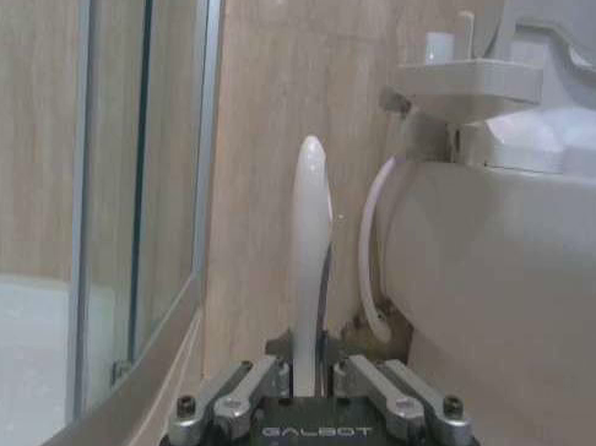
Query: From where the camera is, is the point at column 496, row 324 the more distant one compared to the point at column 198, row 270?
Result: no
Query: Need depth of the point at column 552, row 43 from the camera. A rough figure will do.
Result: 541 millimetres, roughly.
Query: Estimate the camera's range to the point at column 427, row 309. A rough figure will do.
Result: I'd estimate 618 millimetres.
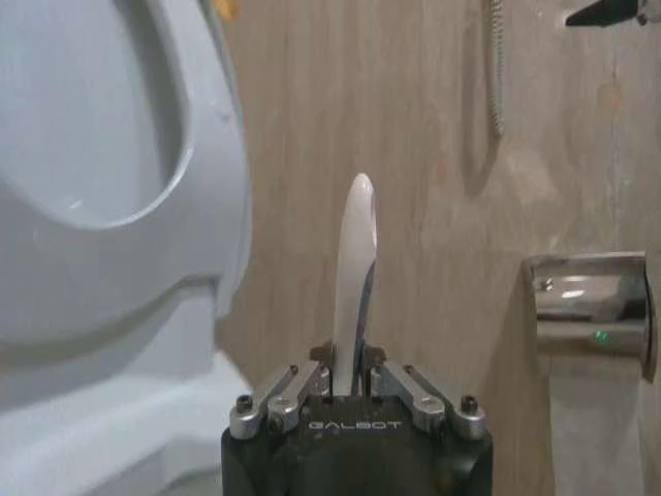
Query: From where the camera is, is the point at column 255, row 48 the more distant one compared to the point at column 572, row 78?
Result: yes
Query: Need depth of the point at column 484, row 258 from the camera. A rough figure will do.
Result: 607 millimetres, roughly.
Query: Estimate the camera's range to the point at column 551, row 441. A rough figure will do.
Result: I'd estimate 557 millimetres.
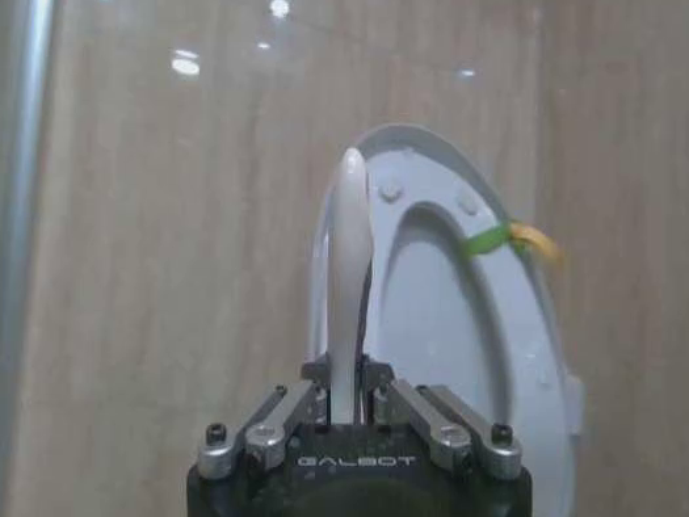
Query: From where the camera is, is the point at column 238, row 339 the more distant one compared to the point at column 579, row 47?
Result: no
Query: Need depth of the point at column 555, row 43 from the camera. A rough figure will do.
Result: 1108 millimetres, roughly.
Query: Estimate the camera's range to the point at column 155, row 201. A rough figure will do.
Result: I'd estimate 808 millimetres.
